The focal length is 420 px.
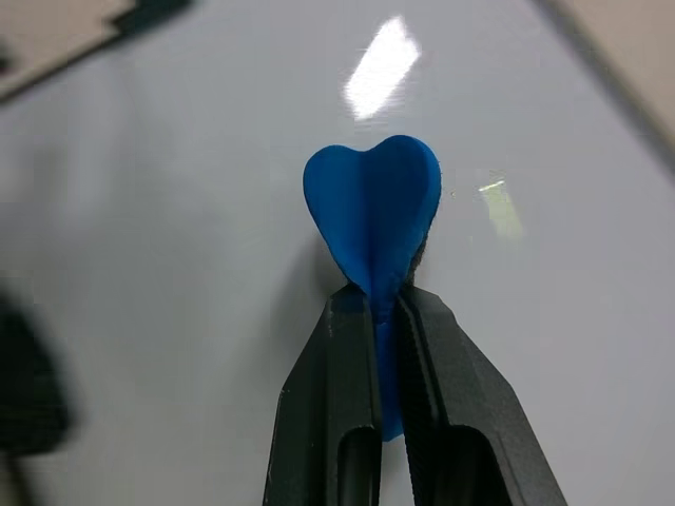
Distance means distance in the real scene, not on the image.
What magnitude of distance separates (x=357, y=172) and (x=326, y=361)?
57 millimetres

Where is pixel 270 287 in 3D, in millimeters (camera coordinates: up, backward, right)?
(-11, -129, -19)

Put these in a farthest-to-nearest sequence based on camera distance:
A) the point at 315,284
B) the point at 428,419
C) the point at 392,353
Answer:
the point at 315,284
the point at 392,353
the point at 428,419

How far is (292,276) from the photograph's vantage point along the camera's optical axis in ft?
0.42

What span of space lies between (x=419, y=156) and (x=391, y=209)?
0.045ft

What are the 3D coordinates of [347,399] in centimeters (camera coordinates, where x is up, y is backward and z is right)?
(-2.2, -6.2, 0.2)

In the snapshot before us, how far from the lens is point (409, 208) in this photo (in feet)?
0.31

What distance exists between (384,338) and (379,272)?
0.051ft

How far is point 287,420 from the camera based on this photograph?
6.3 cm

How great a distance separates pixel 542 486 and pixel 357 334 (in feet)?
0.11

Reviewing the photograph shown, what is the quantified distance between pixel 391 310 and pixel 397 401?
0.02 m

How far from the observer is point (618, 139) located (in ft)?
0.44

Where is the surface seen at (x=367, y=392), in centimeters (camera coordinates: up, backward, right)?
(-2.2, -6.4, 0.5)

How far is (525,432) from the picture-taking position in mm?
60

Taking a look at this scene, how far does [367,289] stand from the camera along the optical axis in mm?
95

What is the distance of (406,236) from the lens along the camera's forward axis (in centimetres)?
9.3

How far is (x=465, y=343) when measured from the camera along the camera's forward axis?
0.07 m

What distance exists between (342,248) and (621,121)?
0.11m

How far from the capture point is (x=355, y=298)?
8.5cm

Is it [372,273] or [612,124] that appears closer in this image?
[372,273]

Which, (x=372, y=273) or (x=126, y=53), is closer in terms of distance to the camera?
(x=372, y=273)

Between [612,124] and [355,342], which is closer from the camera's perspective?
[355,342]

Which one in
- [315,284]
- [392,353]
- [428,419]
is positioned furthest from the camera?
[315,284]
